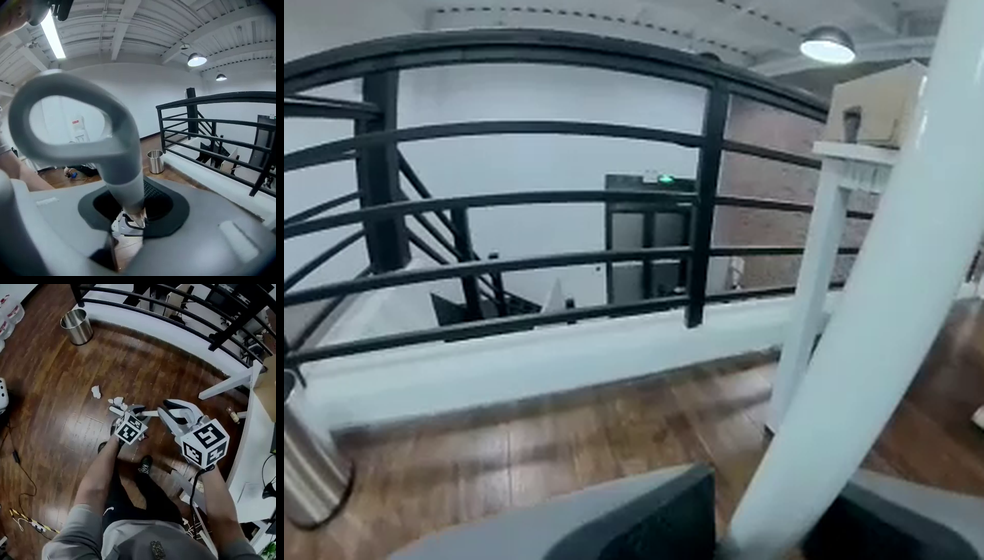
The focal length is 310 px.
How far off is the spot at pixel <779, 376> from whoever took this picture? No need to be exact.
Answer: Roughly 0.70 m from the viewpoint.
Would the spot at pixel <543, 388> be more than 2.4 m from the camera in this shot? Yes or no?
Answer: No
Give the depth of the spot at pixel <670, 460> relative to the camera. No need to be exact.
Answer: Roughly 0.72 m.
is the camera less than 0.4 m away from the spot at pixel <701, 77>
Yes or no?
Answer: No
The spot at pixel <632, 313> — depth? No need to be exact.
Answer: About 1.07 m.
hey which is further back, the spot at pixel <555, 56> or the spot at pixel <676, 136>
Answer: I think the spot at pixel <676, 136>.
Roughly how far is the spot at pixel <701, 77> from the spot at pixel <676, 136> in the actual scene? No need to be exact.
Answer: I get 0.18 m.
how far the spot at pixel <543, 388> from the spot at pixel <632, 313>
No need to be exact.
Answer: 0.37 m
